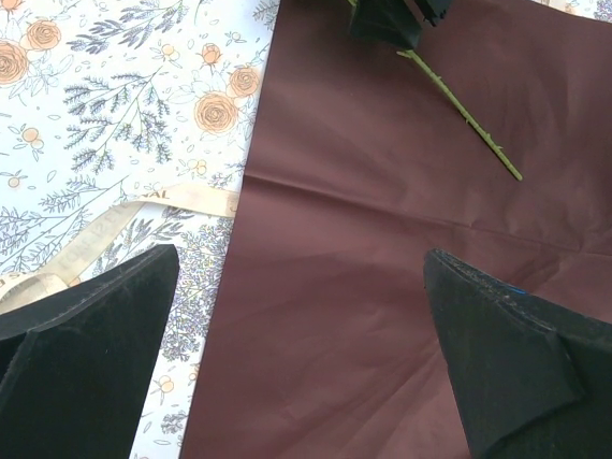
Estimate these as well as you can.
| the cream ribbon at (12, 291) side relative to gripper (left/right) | Left. |
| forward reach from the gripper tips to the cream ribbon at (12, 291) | 80 mm. |
